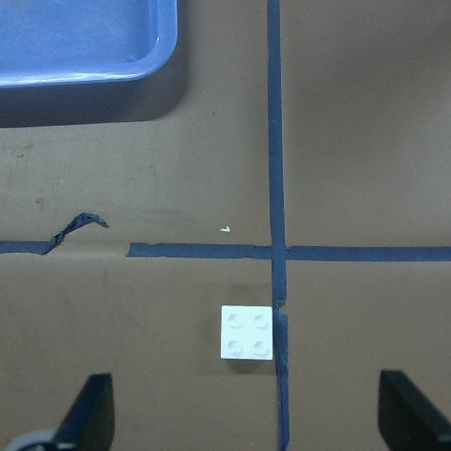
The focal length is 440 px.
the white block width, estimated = 31 mm.
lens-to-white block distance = 268 mm.
